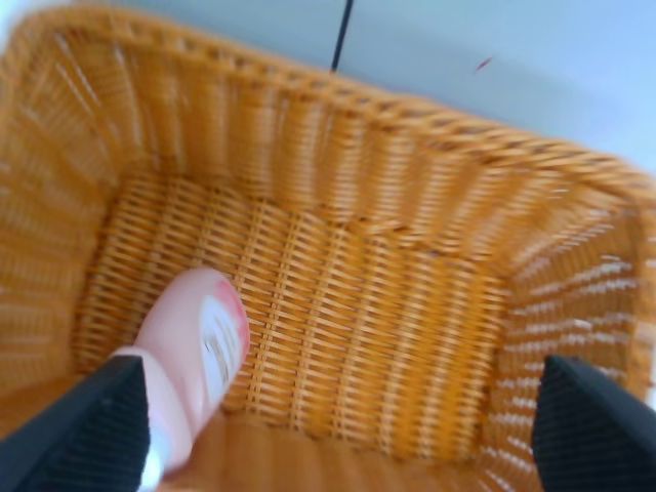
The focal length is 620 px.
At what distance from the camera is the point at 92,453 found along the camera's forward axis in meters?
0.095

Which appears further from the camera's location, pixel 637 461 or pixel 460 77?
pixel 460 77

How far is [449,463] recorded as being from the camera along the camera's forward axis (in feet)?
1.141

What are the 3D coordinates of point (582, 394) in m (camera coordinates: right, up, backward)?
(0.042, -0.024, -0.104)

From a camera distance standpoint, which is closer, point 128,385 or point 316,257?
point 128,385

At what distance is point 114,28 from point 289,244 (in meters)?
0.149

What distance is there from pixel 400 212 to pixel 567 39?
0.487 feet

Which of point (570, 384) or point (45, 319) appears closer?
point (570, 384)

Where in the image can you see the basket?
(338, 134)

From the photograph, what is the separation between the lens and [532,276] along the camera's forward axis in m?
0.358

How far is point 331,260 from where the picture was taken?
0.359 meters

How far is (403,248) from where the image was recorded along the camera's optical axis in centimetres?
36.4

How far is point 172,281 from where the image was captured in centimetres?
33.3

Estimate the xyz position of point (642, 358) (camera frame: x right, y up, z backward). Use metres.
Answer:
(0.134, -0.048, -0.271)

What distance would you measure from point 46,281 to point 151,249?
0.057 m

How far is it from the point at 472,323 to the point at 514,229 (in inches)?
2.45

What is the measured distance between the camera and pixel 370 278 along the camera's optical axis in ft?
1.184

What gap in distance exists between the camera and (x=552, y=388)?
11.4cm
